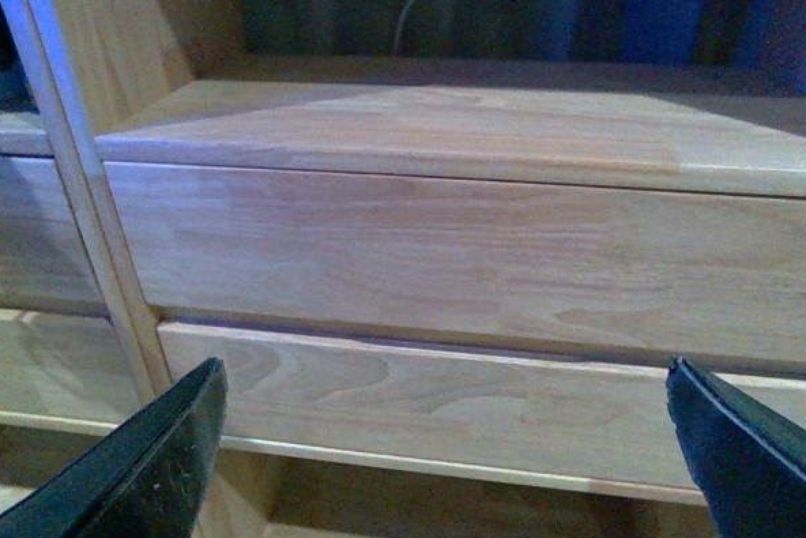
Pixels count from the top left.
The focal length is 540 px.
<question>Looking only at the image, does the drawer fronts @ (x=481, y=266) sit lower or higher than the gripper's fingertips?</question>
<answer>higher</answer>
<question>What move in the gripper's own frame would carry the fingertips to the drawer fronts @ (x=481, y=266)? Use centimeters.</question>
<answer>5.0 cm right, then 12.9 cm down, then 25.6 cm forward</answer>
